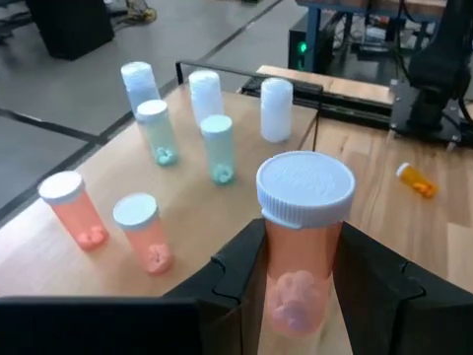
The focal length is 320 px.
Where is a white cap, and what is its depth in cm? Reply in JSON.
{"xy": [304, 181], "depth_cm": 8.7}
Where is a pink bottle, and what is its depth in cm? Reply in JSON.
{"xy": [61, 188], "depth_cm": 21.3}
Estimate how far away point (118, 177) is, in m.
0.309
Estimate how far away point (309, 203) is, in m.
0.080
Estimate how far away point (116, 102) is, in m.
2.382
